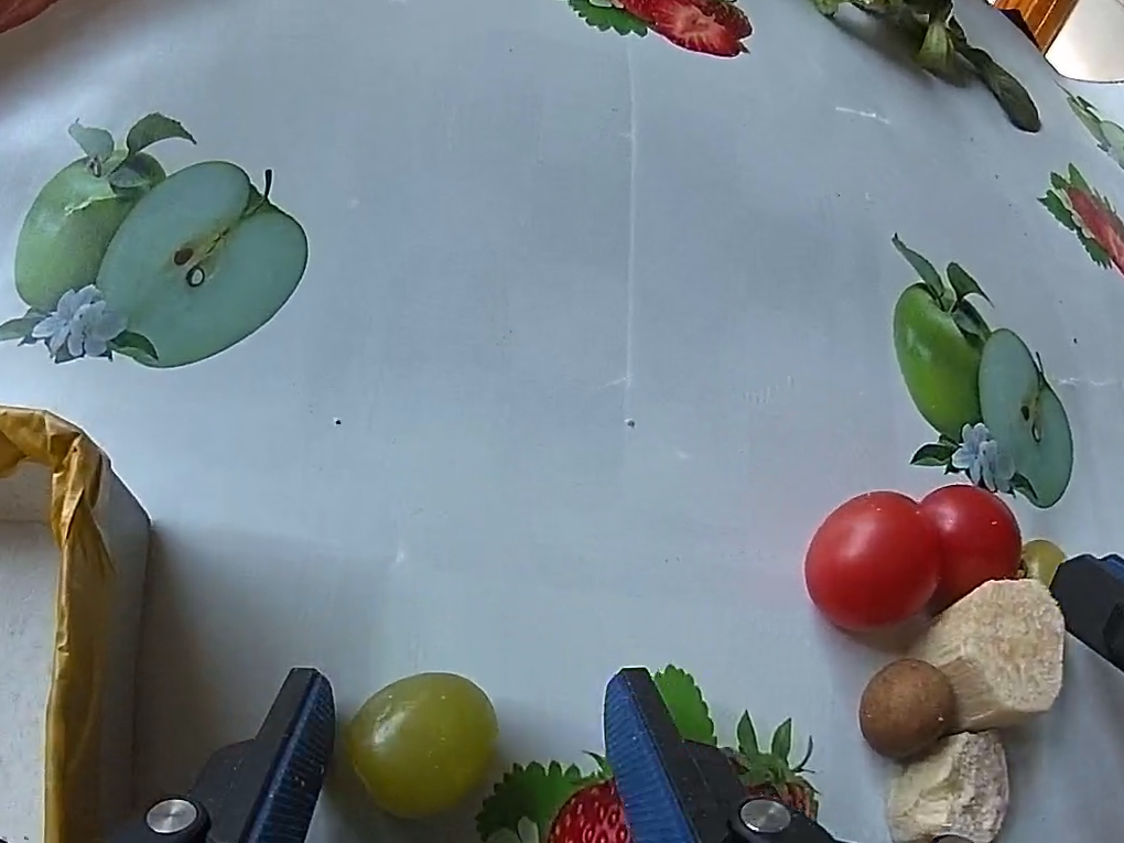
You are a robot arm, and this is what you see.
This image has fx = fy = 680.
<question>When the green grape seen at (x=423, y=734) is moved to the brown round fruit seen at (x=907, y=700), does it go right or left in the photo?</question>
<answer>right</answer>
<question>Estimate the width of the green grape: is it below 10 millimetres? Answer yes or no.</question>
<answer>no</answer>
